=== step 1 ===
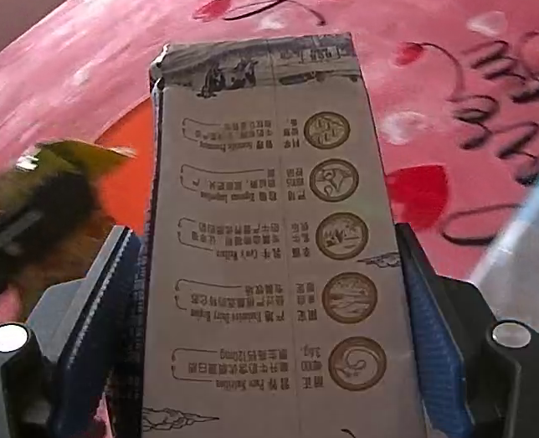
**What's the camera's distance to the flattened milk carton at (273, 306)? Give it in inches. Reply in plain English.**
The camera sees the flattened milk carton at (273, 306) at a depth of 4.1 inches.

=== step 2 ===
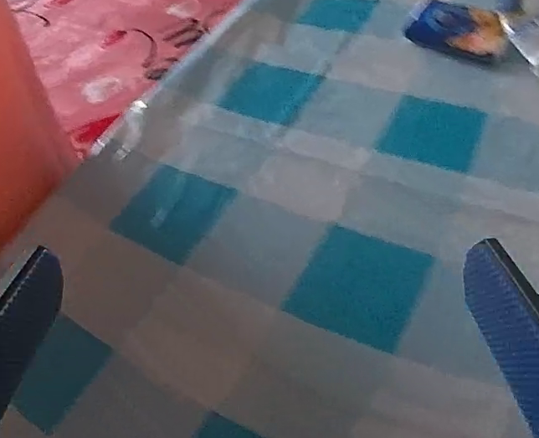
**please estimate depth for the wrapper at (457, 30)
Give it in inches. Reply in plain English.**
The range from the camera to the wrapper at (457, 30) is 12.9 inches.

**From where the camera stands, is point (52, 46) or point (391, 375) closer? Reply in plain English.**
Between point (391, 375) and point (52, 46), the nearer to the camera turns out to be point (391, 375).

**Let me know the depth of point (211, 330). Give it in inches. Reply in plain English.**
Measured from the camera, point (211, 330) is 9.3 inches away.

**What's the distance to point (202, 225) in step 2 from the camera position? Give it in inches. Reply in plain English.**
Looking through the camera, point (202, 225) in step 2 is about 10.9 inches away.

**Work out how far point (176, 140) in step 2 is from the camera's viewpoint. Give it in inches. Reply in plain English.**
Relative to the camera, point (176, 140) in step 2 sits at a depth of 12.6 inches.

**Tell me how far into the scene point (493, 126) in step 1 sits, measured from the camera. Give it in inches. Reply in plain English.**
Looking through the camera, point (493, 126) in step 1 is about 19.0 inches away.

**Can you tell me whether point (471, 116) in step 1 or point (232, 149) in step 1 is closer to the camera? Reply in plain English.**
Between point (471, 116) in step 1 and point (232, 149) in step 1, the lens is nearest to point (232, 149) in step 1.

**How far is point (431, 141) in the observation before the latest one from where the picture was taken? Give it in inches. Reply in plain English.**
From the lens, point (431, 141) in the observation before the latest one is about 20.2 inches away.

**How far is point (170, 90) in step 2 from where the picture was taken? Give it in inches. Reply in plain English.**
The distance from the camera to point (170, 90) in step 2 is 13.8 inches.

